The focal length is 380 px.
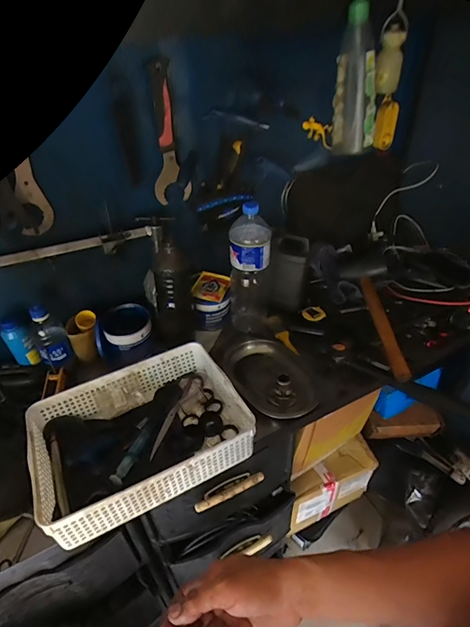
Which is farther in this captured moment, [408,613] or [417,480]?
[417,480]

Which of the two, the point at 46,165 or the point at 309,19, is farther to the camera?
the point at 46,165

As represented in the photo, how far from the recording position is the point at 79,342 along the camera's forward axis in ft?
2.582

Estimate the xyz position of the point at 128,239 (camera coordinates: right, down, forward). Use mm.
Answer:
(-213, -148, 766)

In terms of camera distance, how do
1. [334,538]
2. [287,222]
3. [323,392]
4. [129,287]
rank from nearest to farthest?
[323,392]
[129,287]
[287,222]
[334,538]

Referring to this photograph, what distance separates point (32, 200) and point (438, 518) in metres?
1.282

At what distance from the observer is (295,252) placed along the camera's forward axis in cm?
87.6

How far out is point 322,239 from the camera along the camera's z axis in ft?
3.363

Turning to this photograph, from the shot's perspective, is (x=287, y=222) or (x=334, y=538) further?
(x=334, y=538)

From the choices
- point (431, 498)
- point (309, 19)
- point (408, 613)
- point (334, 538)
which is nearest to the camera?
point (408, 613)

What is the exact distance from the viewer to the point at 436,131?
2.447 feet

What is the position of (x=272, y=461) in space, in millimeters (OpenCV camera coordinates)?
(83, 329, 848)

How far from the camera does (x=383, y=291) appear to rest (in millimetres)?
896

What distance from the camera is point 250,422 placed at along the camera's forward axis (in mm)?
614

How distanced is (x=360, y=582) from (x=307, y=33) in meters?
0.737

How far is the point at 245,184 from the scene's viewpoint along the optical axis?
813 millimetres

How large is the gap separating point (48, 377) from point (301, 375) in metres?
0.516

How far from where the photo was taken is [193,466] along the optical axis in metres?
0.563

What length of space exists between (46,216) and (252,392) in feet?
1.677

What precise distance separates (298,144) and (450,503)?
107.2cm

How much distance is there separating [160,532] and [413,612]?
0.515 m

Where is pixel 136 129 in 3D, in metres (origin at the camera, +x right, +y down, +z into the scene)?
(-0.175, -0.327, 0.677)

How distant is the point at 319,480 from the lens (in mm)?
1038
